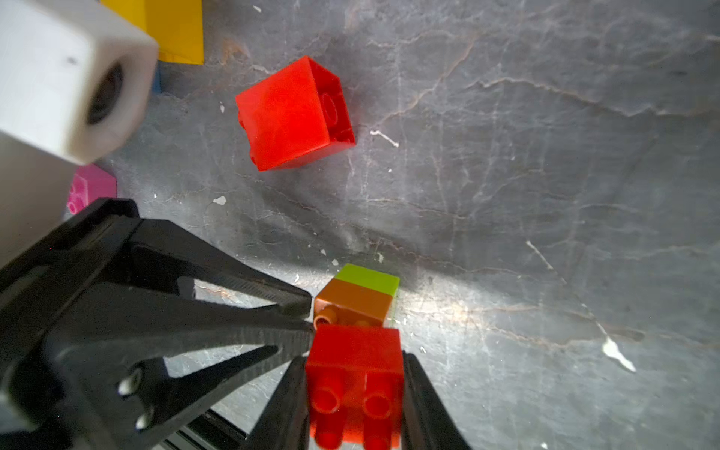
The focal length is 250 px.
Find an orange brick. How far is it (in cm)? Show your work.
Position in the image: (348, 303)
Edge pixels: (314, 303), (391, 301)
Apparent size = sqrt((391 - 314)^2 + (303 - 301)^2) = 77 px
True size: about 3.5 cm
Distance = focal length * true size / apparent size = 250 * 3.5 / 77 = 11.4 cm
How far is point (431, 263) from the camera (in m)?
0.128
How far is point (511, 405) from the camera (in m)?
0.130
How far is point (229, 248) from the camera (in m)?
0.176
